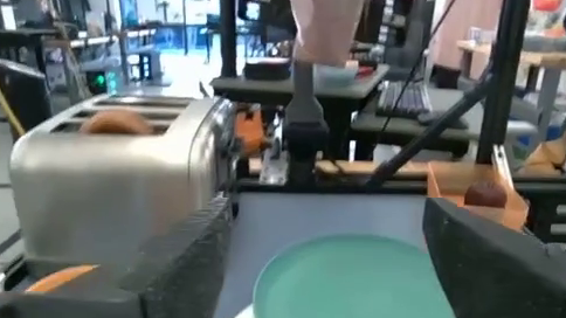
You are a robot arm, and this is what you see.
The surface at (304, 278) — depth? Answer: Estimated at 48.1 centimetres.
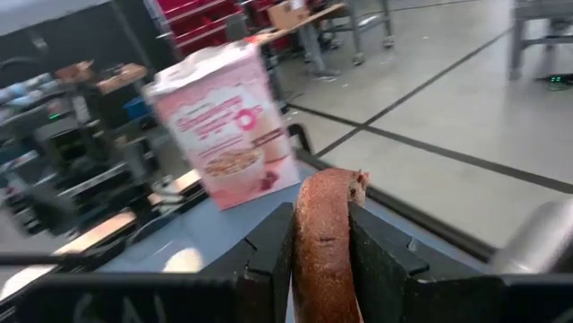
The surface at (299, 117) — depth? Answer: Estimated at 290.6 centimetres.
